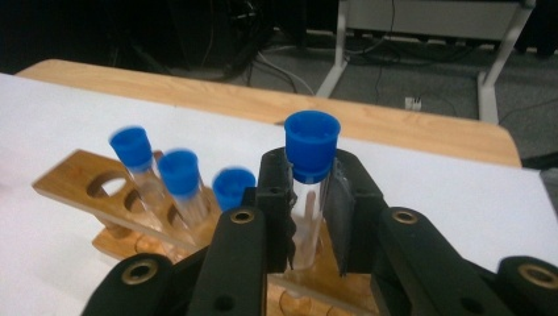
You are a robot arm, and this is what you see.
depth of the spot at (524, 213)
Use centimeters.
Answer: 23.0 cm.
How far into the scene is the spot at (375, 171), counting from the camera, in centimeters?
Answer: 27.3 cm.
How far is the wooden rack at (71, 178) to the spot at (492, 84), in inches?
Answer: 67.4 in.
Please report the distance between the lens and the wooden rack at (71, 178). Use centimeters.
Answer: 17.3 cm.
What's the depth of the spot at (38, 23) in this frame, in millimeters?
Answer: 1143 mm.
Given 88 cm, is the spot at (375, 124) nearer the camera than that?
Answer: Yes.
